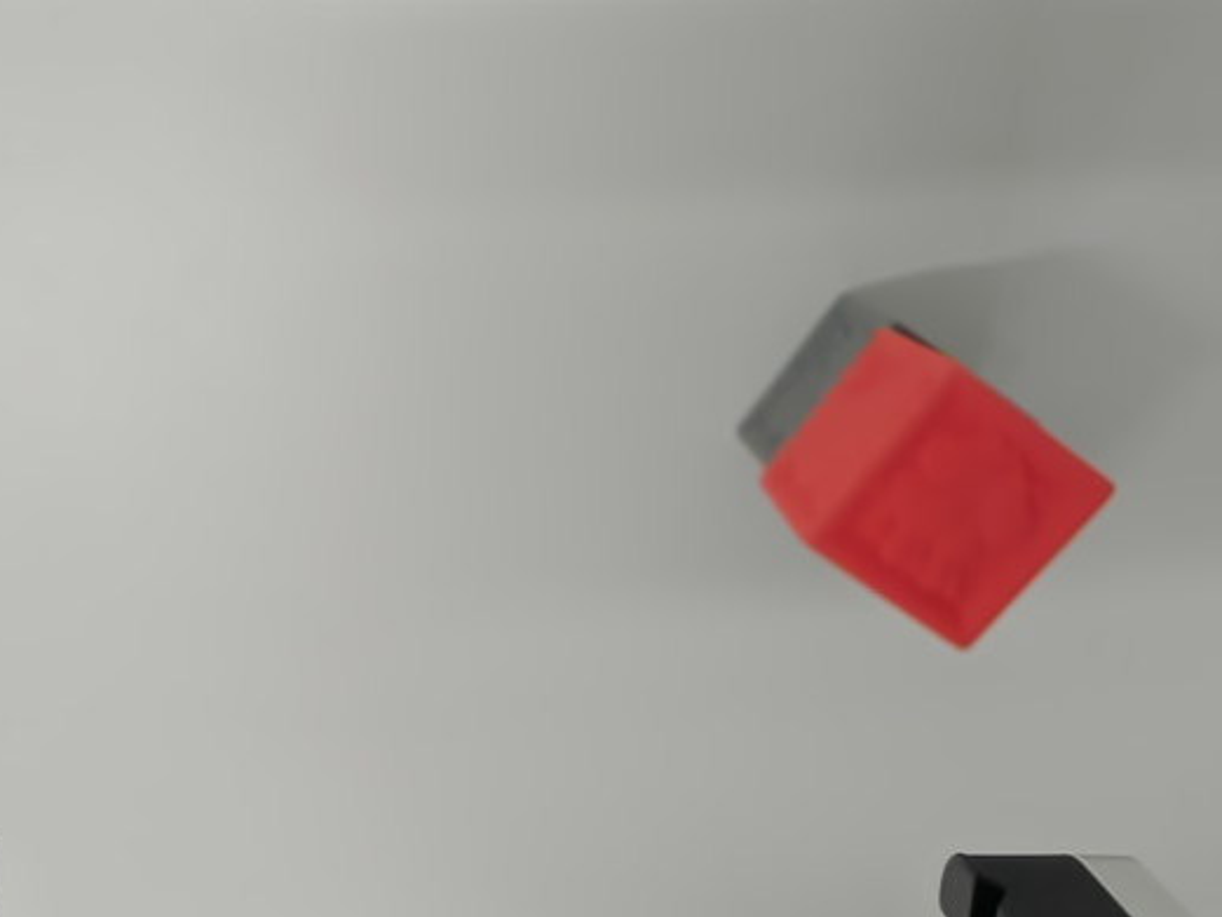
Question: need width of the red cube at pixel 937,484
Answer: 0.073 m

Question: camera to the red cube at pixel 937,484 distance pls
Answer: 0.293 m

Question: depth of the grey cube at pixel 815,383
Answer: 0.365 m

